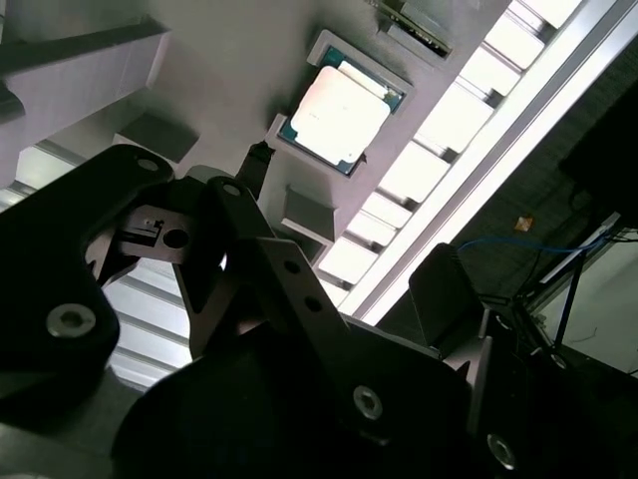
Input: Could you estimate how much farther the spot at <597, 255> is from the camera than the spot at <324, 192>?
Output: 848 mm
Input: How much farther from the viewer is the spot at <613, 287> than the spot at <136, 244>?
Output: 1055 mm
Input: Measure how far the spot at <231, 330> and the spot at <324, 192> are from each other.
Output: 161 mm
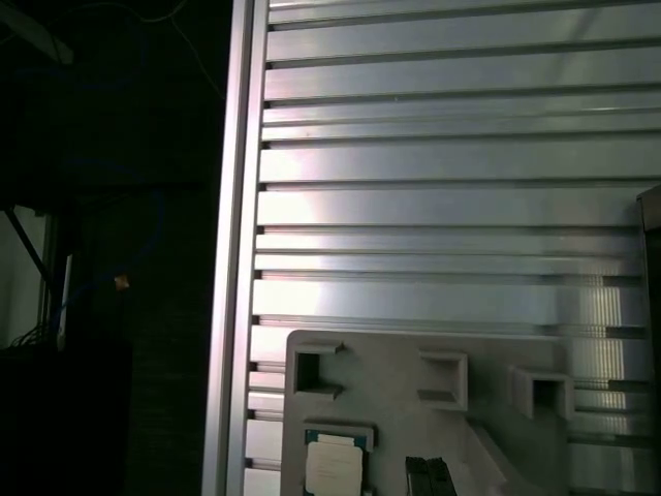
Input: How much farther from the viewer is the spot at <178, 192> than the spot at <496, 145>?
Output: 1024 mm
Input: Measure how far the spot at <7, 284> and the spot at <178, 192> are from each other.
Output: 612 mm
